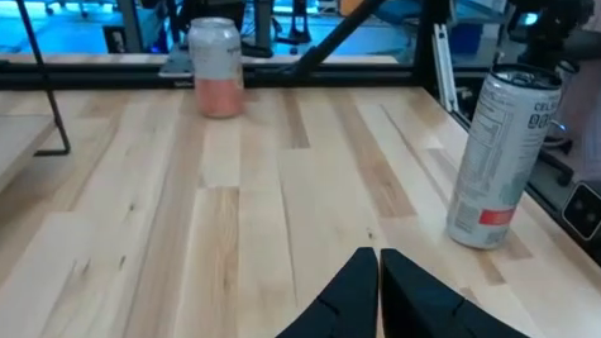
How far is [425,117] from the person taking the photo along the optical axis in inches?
23.69

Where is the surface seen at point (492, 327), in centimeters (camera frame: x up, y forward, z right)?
(-2.5, 6.0, 3.0)

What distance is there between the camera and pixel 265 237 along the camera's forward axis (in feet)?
1.21

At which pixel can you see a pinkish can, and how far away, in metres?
[218, 65], 0.535 metres

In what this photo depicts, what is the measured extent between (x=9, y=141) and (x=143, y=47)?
1467mm

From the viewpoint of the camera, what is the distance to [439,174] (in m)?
0.47

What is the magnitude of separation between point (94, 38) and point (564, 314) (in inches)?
124.77

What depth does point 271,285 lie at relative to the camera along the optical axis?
0.32 meters

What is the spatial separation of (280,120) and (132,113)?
19.8cm

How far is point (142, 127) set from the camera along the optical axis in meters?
0.55

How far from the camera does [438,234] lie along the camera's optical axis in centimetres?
37.5

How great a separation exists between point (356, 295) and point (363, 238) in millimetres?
301

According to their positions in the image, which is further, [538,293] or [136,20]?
[136,20]

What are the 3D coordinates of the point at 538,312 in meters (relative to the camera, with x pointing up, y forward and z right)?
(-0.112, 0.298, 0.186)

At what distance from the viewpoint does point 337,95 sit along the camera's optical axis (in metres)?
0.66

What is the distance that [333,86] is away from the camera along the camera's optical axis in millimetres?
691

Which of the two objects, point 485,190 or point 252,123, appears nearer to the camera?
point 485,190

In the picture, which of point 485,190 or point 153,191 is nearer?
point 485,190
